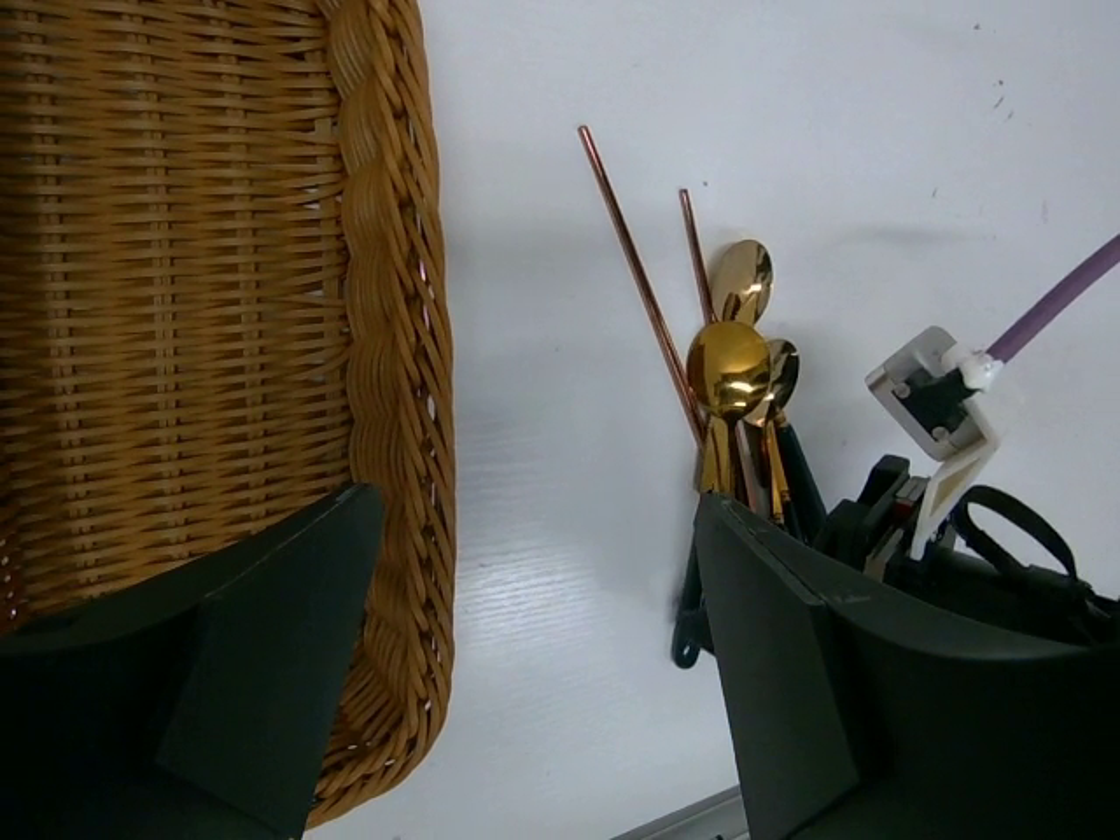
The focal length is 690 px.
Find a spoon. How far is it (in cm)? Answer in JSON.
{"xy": [744, 270], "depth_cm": 32.9}
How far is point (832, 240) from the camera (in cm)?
37.3
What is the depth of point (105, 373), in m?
0.223
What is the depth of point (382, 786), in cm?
22.7
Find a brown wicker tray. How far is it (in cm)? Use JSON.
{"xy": [228, 331], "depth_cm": 23.7}
